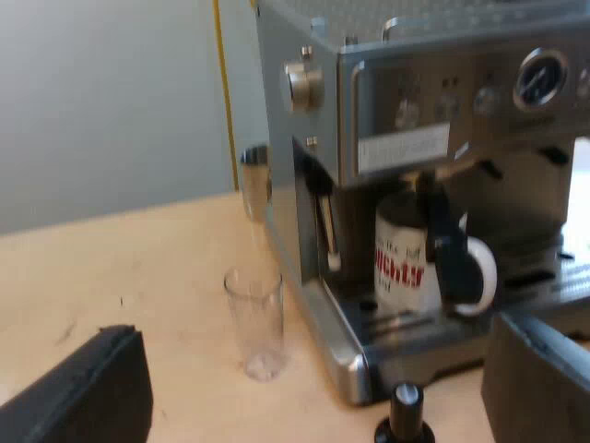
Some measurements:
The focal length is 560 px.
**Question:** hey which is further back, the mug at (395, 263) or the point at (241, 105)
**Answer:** The point at (241, 105)

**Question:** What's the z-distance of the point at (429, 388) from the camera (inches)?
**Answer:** Approximately 20.5 inches

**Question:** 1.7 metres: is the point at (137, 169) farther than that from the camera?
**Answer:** No

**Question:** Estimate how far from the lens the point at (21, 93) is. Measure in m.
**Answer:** Approximately 1.017 metres

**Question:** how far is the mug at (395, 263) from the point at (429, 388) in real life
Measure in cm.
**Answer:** Approximately 12.2 centimetres

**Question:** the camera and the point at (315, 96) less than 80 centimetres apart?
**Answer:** Yes

